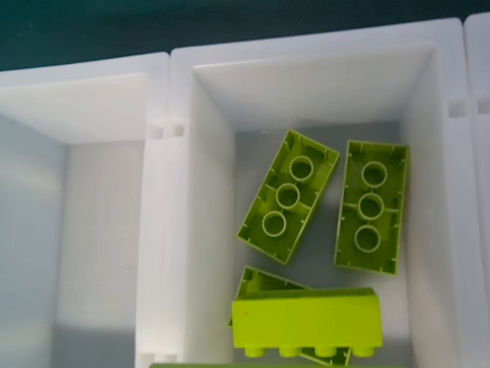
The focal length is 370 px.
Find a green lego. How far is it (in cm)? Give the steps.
Location: (376, 162)
Opposite edges: (340, 204), (402, 210)
Apparent size = √((402 - 340)² + (210 - 204)²) = 62 px
True size ≈ 3.1 cm
Depth = focal length · true size / apparent size = 370 · 3.1 / 62 = 18.5 cm
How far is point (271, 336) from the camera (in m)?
0.161
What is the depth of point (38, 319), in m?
0.222
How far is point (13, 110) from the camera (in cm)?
19.5
